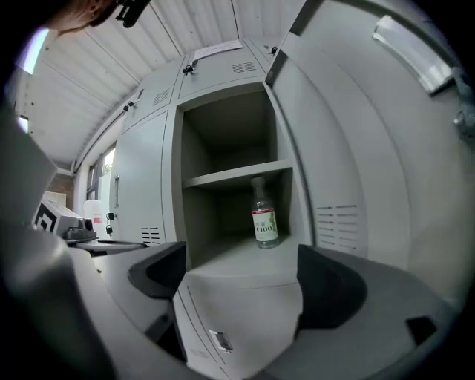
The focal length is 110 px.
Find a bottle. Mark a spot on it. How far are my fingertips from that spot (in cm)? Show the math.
Where the fingertips would meet: pixel (232, 242), depth: about 10.7 cm
Bottle: pixel (263, 208), depth: about 30.3 cm
Ahead = object depth - fingertip depth = 30.3 - 10.7 = 19.6 cm
Right of the fingertips: about 7.3 cm
Down from the fingertips: about -0.1 cm
Straight-line distance = sqrt(ahead^2 + right^2 + down^2) = sqrt(19.6^2 + 7.3^2 + (-0.1)^2) = 20.9 cm
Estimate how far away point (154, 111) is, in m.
0.27
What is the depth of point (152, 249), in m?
0.05
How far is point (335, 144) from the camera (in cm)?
11.1
